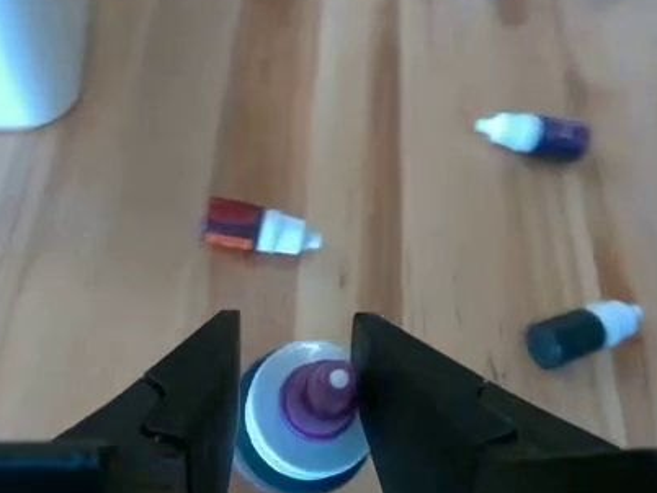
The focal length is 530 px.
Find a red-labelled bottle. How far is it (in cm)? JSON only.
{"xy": [247, 227], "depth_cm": 21.5}
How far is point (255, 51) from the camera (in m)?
0.274
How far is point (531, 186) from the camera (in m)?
0.250
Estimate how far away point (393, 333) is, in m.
0.095
